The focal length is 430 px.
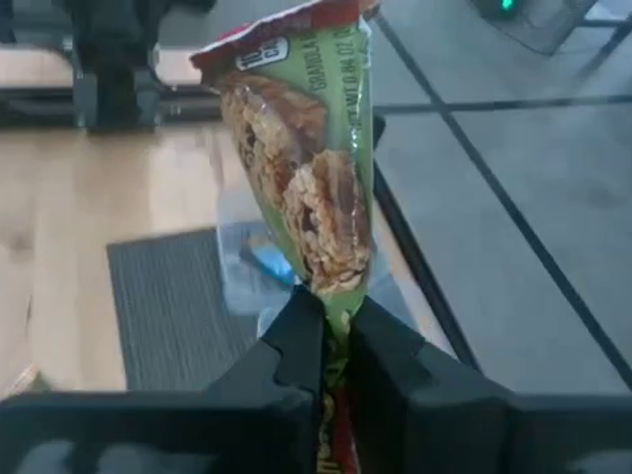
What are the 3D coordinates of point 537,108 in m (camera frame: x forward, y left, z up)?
(2.619, -1.313, 0.764)

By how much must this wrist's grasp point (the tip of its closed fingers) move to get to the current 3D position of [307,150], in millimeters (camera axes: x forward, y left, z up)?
(-13, 4, 37)

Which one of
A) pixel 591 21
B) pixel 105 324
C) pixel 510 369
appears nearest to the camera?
pixel 105 324

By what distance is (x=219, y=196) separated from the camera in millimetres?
595

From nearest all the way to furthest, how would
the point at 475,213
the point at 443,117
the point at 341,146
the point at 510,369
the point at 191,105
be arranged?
1. the point at 341,146
2. the point at 191,105
3. the point at 510,369
4. the point at 475,213
5. the point at 443,117

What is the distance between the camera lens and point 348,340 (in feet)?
0.29

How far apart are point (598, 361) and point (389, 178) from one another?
1085mm

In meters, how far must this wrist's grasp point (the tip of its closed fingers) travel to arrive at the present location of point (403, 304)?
0.48

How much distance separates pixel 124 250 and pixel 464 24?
10.284 feet

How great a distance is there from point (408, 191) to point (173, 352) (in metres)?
1.62

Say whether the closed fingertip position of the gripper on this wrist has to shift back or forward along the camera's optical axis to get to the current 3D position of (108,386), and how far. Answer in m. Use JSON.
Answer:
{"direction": "forward", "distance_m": 0.314}

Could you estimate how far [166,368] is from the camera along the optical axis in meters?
0.45

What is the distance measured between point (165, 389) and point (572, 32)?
3.72 metres

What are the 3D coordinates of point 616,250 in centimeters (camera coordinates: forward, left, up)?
(209.7, -140.6, -6.5)

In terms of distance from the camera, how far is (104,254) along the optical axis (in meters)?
0.50

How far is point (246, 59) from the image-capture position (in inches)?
4.19

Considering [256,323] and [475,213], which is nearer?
[256,323]

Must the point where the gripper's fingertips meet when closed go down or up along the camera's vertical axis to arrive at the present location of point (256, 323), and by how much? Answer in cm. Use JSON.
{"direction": "down", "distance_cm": 8.5}

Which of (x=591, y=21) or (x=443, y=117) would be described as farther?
(x=591, y=21)

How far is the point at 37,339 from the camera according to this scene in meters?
0.43

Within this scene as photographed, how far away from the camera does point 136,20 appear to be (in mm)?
520

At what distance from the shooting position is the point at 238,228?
56.0 centimetres

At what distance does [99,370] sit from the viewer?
430 millimetres

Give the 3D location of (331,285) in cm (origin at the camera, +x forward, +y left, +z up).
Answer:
(9.2, -0.3, -1.0)

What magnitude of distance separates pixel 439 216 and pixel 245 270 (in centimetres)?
151.3

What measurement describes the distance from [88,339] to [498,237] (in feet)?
5.98
